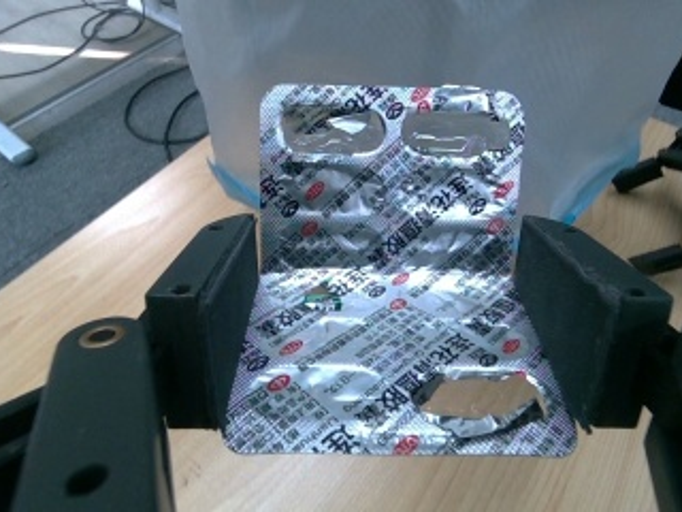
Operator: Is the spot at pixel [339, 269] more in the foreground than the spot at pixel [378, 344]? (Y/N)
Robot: N
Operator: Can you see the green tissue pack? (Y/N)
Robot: N
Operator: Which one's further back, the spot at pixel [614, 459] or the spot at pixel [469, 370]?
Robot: the spot at pixel [614, 459]
